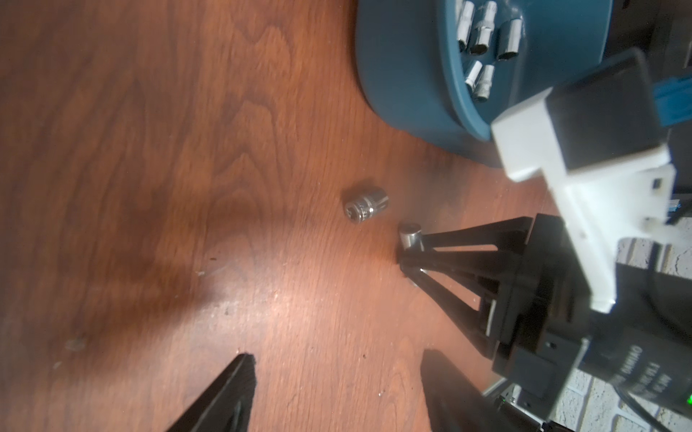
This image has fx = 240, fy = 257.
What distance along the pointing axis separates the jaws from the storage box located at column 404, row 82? 6.5 cm
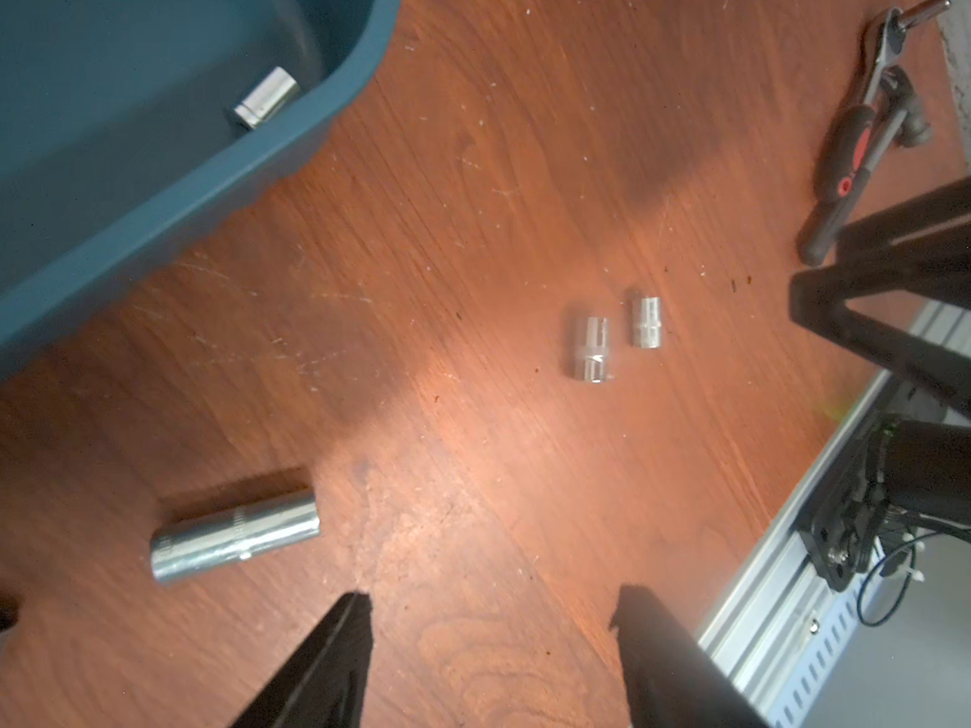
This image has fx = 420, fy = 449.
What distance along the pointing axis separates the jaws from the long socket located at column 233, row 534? 3.5 cm
